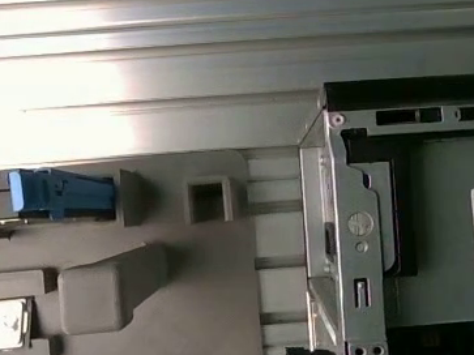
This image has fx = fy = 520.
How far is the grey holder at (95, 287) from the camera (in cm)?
23.0
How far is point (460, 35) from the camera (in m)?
0.384
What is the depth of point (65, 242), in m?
0.365
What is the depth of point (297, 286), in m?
0.372
